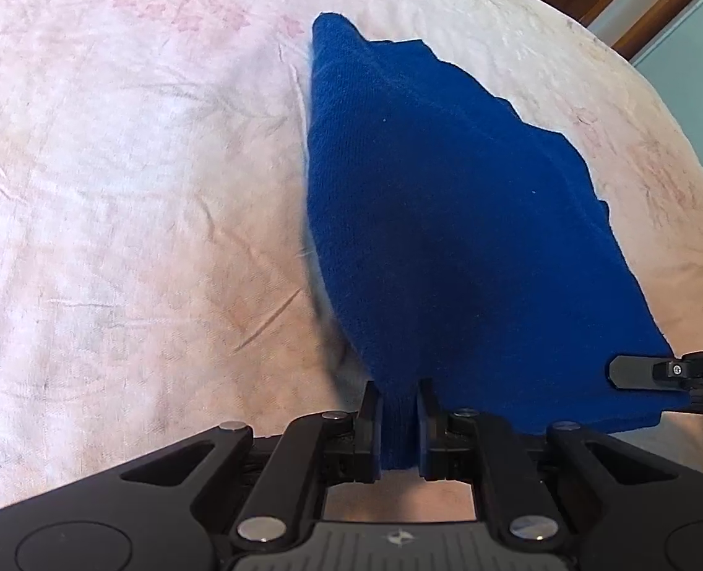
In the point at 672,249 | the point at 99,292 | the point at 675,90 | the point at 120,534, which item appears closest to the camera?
the point at 120,534

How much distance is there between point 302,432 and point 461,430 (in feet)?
0.119

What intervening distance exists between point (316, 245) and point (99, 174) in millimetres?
100

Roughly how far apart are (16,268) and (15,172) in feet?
0.149

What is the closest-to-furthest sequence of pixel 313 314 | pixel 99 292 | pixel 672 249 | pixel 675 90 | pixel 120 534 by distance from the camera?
pixel 120 534, pixel 99 292, pixel 313 314, pixel 672 249, pixel 675 90

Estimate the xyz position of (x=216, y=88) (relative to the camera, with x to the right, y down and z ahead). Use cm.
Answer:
(-7.3, -10.2, 22.1)

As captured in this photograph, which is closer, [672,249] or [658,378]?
[658,378]

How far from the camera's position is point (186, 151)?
19.7 cm

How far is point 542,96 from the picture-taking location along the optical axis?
0.402 m

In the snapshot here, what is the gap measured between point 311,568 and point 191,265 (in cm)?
14.3

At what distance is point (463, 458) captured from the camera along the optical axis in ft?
0.312

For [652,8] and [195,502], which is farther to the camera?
[652,8]

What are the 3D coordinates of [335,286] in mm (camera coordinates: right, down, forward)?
(-6, 0, 179)

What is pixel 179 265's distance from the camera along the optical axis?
6.80 inches

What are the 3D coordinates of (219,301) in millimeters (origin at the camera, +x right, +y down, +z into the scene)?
(-51, 6, 174)

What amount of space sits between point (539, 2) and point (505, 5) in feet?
0.486

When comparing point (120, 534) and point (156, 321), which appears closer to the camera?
point (120, 534)

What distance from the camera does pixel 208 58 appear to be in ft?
0.748

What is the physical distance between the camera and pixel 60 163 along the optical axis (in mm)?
166

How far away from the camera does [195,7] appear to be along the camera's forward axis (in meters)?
0.244

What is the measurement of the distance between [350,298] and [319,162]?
0.221ft

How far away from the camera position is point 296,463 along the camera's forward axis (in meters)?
0.080

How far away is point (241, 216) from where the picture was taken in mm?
195
